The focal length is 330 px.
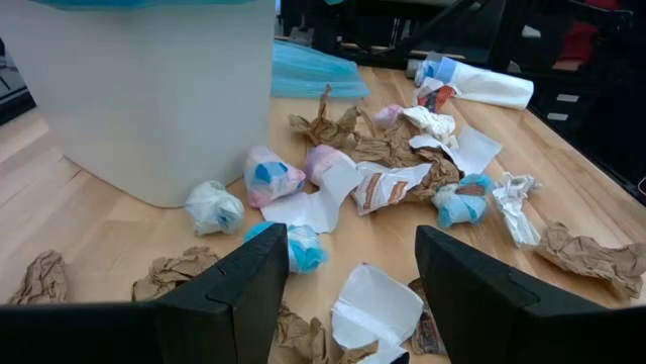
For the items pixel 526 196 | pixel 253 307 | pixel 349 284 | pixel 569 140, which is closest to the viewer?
pixel 253 307

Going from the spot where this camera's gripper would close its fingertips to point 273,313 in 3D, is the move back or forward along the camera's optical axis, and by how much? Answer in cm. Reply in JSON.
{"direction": "back", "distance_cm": 2.2}

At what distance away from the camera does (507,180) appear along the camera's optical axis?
33.4 cm

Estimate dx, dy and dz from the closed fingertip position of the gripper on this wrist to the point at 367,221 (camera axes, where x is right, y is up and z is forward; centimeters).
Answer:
(2.8, -1.4, 18.7)

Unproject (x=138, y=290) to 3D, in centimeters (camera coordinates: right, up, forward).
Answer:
(-11.8, -6.6, 20.4)

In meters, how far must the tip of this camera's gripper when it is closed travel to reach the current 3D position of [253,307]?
0.05

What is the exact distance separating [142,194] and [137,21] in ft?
0.49

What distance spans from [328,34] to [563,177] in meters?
0.48

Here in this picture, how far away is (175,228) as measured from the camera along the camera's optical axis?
26.8 cm

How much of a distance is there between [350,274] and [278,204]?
4.07 inches

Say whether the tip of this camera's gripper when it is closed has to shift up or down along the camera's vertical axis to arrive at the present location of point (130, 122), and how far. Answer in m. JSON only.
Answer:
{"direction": "up", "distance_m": 0.064}

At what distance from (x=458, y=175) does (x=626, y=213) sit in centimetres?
19.3

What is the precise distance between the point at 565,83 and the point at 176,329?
922 millimetres

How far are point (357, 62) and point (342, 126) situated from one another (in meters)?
0.37

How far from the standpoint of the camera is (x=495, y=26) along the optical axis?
695 mm

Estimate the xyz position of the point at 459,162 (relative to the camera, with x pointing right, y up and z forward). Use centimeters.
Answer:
(15.4, 2.7, 37.4)

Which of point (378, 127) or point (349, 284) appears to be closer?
point (349, 284)

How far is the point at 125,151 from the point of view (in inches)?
10.16

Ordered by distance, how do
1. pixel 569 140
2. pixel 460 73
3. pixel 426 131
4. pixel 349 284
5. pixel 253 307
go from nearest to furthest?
pixel 253 307, pixel 349 284, pixel 426 131, pixel 569 140, pixel 460 73

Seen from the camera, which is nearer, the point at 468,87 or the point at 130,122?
the point at 130,122

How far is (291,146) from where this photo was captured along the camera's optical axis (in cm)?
38.3

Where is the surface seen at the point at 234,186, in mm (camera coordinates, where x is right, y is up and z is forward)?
(-89, -1, 319)

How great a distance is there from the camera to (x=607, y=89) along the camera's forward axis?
29.31 inches

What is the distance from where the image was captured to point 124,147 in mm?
255

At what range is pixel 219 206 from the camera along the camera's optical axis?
254mm

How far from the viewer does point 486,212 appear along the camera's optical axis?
318mm

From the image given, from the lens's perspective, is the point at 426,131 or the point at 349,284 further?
the point at 426,131
